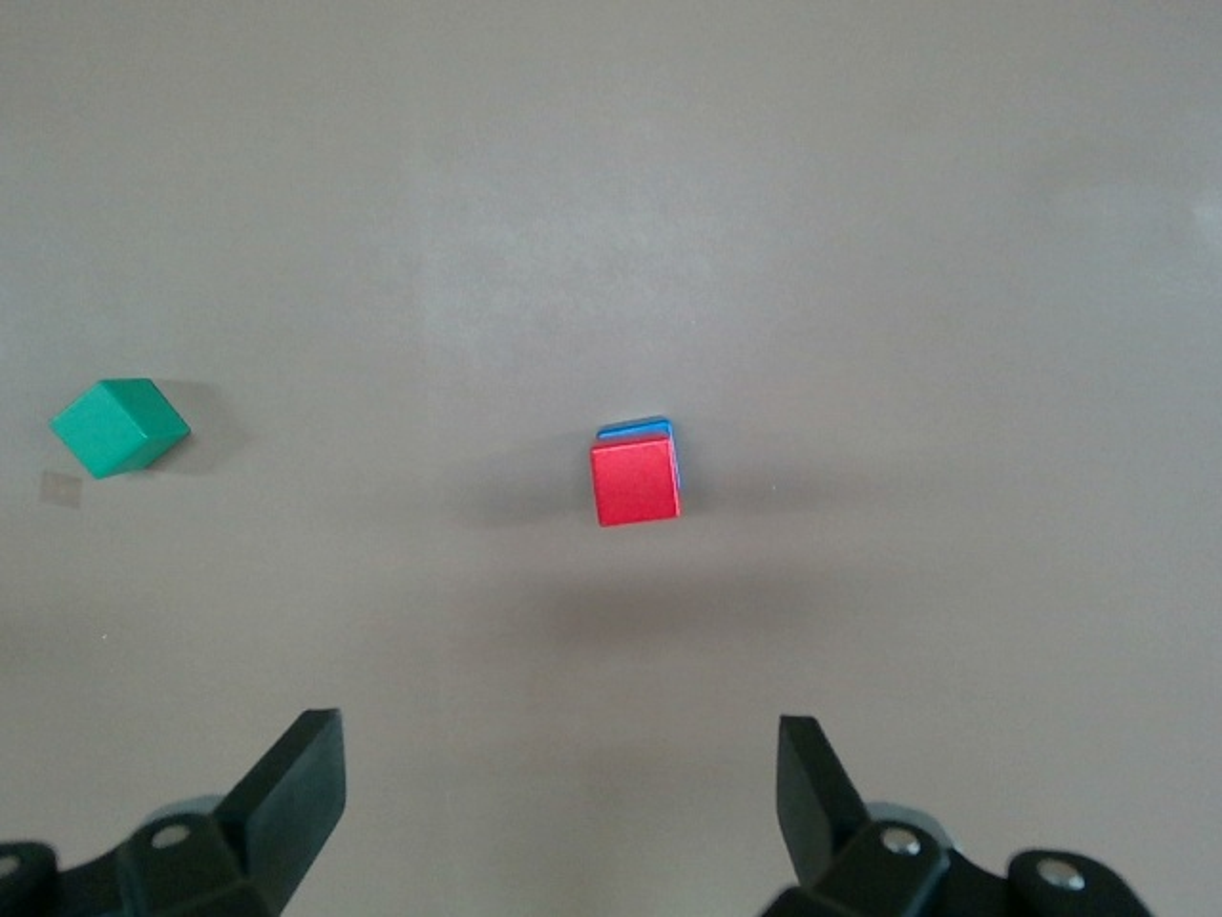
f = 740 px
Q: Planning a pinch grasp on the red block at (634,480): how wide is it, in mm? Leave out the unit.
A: 48
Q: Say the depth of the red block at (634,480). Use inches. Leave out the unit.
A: 17.6
